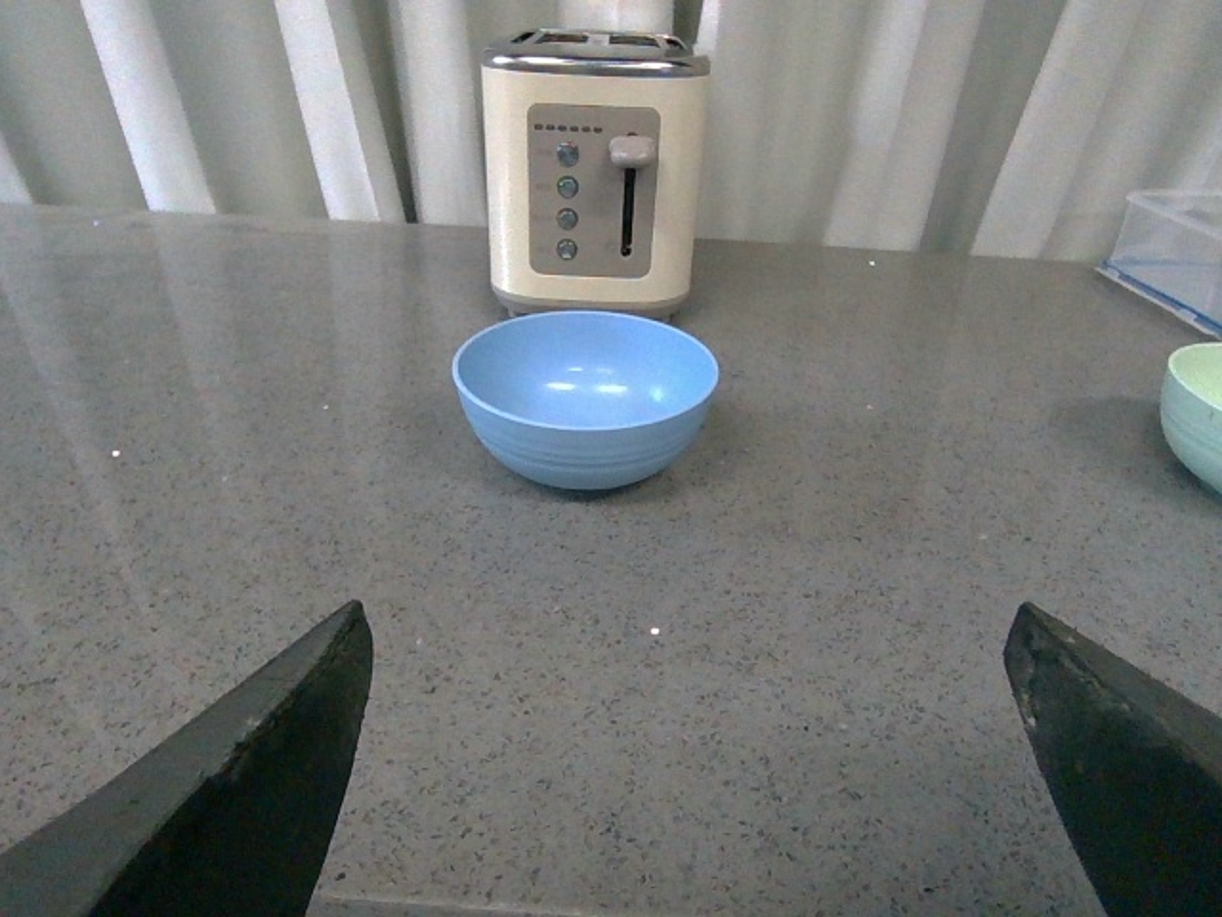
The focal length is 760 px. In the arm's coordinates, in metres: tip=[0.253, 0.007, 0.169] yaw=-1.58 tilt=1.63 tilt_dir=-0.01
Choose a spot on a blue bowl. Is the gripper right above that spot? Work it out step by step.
Blue bowl: pixel (587, 400)
Where the gripper would land: below the image
Gap right in the image ~ -0.019 m
Gap up in the image ~ 0.331 m
Image right, in the arm's axes = (cos(yaw), sin(yaw)) = (cos(-1.58), sin(-1.58)) = (-0.009, -1.000)
Image up, in the arm's axes = (-sin(yaw), cos(yaw)) = (1.000, -0.009)
Move = gap right * image right + gap up * image up = -0.019 * (-0.009, -1.000) + 0.331 * (1.000, -0.009) = (0.331, 0.016) m
New position = tip + move = (0.253, 0.007) + (0.331, 0.016) = (0.584, 0.023) m
Distance to move = sqrt(0.331**2 + 0.016**2) = 0.331 m
Lined up (within 0.02 m)? 0.331 >= 0.02, so no
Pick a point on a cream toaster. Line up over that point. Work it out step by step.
Cream toaster: pixel (594, 172)
Where the gripper would land: below the image
Gap right in the image ~ -0.019 m
Gap up in the image ~ 0.448 m
Image right, in the arm's axes = (cos(yaw), sin(yaw)) = (cos(-1.58), sin(-1.58)) = (-0.009, -1.000)
Image up, in the arm's axes = (-sin(yaw), cos(yaw)) = (1.000, -0.009)
Move = gap right * image right + gap up * image up = -0.019 * (-0.009, -1.000) + 0.448 * (1.000, -0.009) = (0.448, 0.015) m
New position = tip + move = (0.253, 0.007) + (0.448, 0.015) = (0.701, 0.022) m
Distance to move = sqrt(0.448**2 + 0.015**2) = 0.448 m
Lined up before moving (within 0.02 m)? 0.448 >= 0.02, so no
